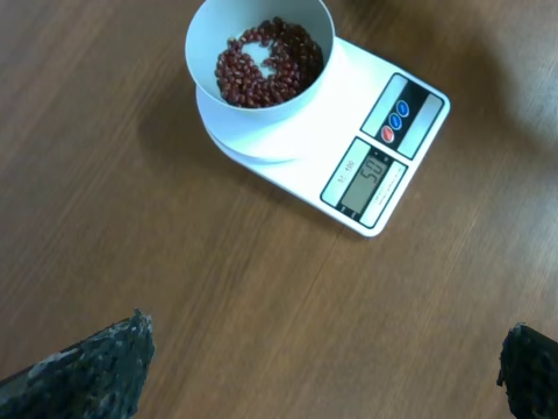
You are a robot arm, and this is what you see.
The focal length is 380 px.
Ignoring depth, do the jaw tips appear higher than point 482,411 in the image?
Yes.

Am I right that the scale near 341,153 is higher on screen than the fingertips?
Yes.

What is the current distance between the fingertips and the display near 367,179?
It's 254 millimeters.

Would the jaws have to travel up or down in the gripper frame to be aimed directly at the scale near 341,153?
To aim directly at the scale near 341,153, the end effector must shift, in its own frame, down.

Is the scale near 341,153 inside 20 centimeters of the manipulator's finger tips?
no

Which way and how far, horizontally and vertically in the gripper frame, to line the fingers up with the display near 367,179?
The gripper should go 32 millimeters right and 53 millimeters down.

